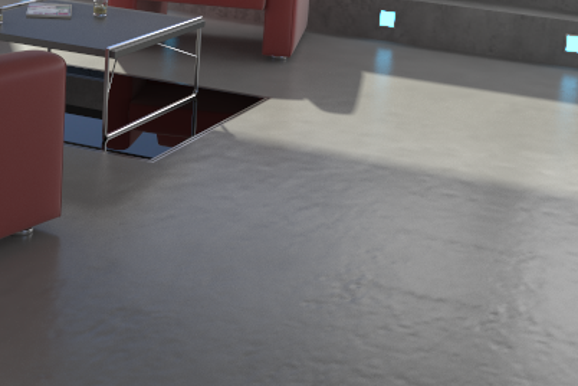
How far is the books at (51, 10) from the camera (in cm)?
675.2
